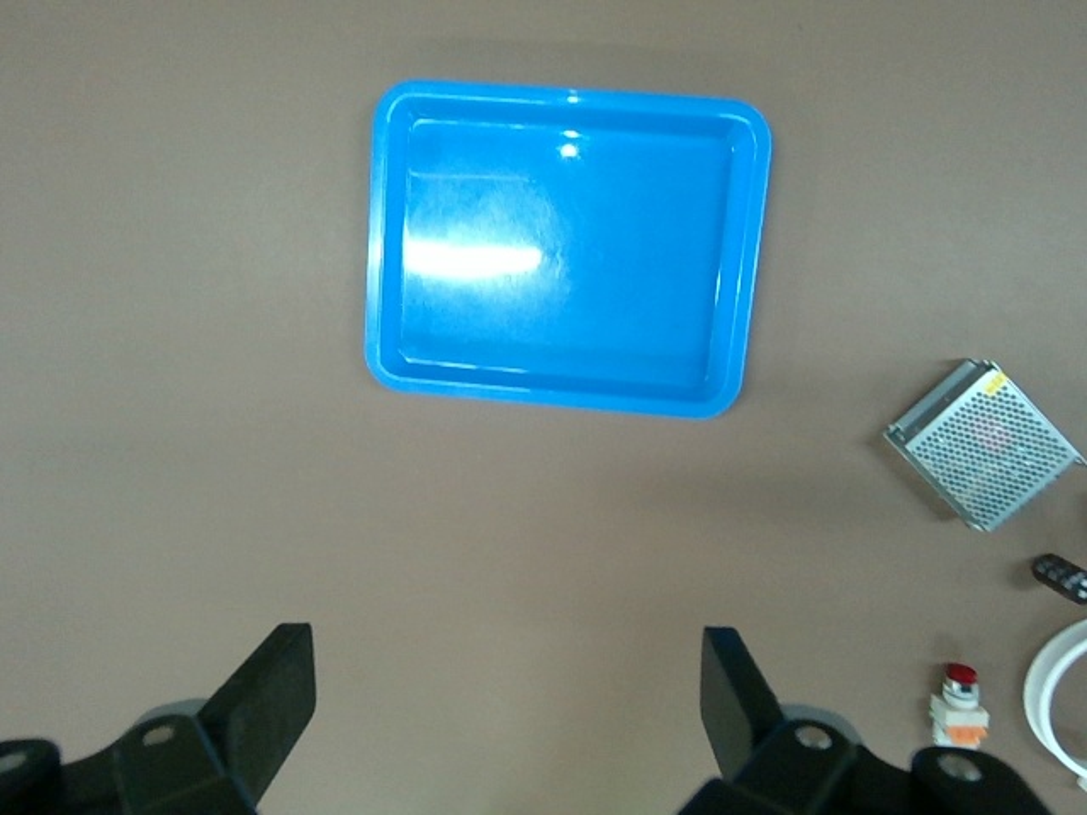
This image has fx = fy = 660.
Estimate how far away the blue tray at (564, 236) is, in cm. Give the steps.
Physical span ≈ 32.8 cm
Edges: (371, 234), (754, 261)
Span in the image = √((754 - 371)² + (261 - 234)²) = 384 px
Distance from the camera = focal length × physical span / span in the image = 660 × 32.8 / 384 = 56.4 cm
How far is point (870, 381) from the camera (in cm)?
58.9
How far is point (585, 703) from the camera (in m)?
0.658
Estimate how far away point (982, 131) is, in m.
0.549
